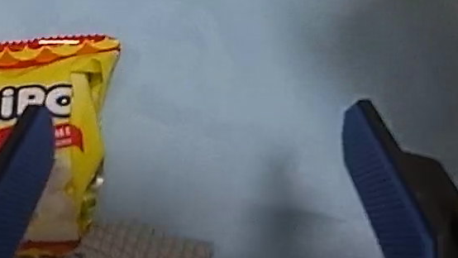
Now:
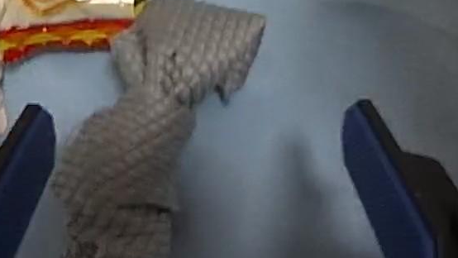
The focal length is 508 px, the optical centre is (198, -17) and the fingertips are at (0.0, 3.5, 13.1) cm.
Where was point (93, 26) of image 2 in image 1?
[38, 246]
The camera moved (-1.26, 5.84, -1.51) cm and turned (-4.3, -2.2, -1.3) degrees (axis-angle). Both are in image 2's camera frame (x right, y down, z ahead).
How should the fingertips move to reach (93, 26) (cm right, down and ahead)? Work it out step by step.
Match in image 1: (38, 246)
Lens distortion: too large to triangulate
Depth by eye ≈ 16.5 cm
Right of the camera = (x - centre x) * depth / focal length = (93 - 198) * 16.5 / 508 = -3.4 cm
Down from the camera = (y - centre y) * depth / focal length = (26 - (-17)) * 16.5 / 508 = 1.4 cm
From the fingertips = (right, down, depth) - fingertips = (-3.4, 1.4, 16.5) - (0.0, 3.5, 13.1) = (-3.4, -2.1, 3.4) cm
Would closing now pinch that exact spot? no
